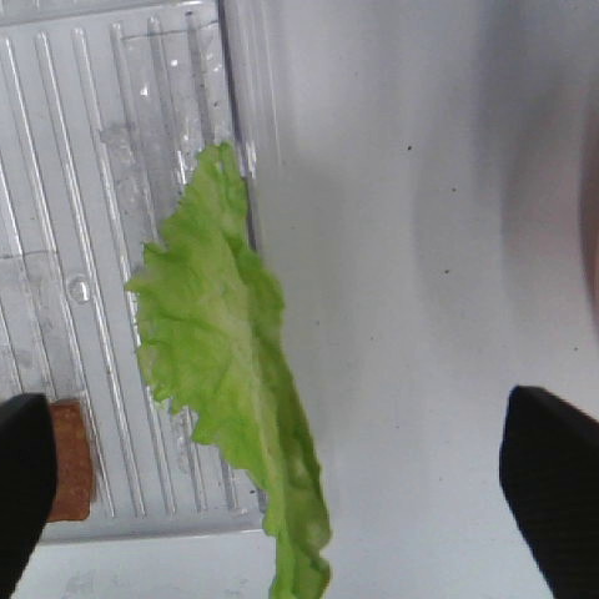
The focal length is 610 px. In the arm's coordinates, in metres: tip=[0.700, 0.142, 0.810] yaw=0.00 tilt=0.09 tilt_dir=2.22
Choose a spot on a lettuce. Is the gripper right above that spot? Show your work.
Lettuce: pixel (211, 358)
Where the gripper would land: (286, 300)
Gap right in the image ≈ -0.022 m
Gap up in the image ≈ -0.013 m
Image right, in the arm's axes = (cos(yaw), sin(yaw)) = (cos(0.00), sin(0.00)) = (1.000, 0.000)
Image up, in the arm's axes = (-sin(yaw), cos(yaw)) = (0.000, 1.000)
Move = gap right × image right + gap up × image up = -0.022 × (1.000, 0.000) + (-0.013) × (0.000, 1.000) = (-0.022, -0.013) m
New position = tip + move = (0.700, 0.142) + (-0.022, -0.013) = (0.678, 0.129) m
Length of the move = √((-0.022)² + (-0.013)²) = 0.026 m
Lined up (within 0.02 m)? 0.026 ≥ 0.02, so no
